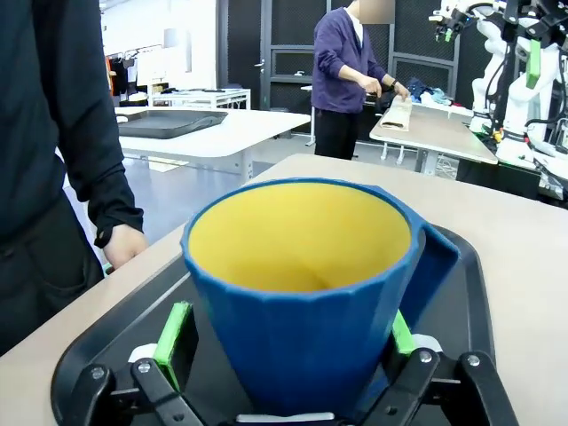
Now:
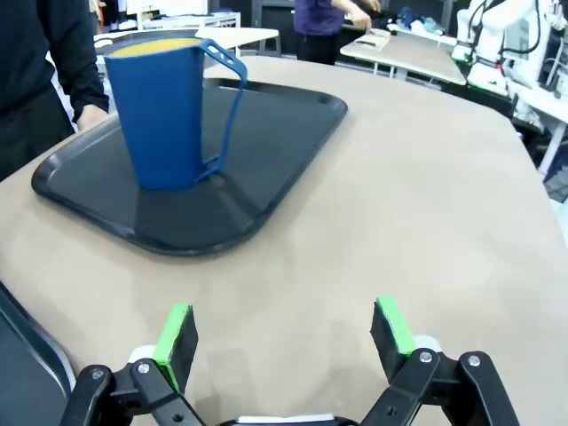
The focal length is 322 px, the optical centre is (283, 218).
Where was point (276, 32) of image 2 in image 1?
[308, 117]
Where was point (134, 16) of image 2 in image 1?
[144, 88]
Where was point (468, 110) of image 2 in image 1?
[551, 218]
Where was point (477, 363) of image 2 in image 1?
on the gripper
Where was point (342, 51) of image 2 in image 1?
[371, 135]
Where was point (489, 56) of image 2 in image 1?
[516, 129]
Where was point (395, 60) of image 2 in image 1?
[426, 143]
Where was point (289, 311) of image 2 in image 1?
out of view
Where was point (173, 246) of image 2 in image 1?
out of view
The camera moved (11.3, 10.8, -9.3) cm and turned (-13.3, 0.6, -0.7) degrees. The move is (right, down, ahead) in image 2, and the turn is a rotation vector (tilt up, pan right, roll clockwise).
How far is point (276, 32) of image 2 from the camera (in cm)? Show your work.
Match in image 1: (308, 117)
Lens distortion: too large to triangulate
Estimated depth ≈ 108.8 cm
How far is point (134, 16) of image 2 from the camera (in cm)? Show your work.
Match in image 1: (144, 88)
Lens distortion: too large to triangulate
Estimated depth ≈ 350.2 cm
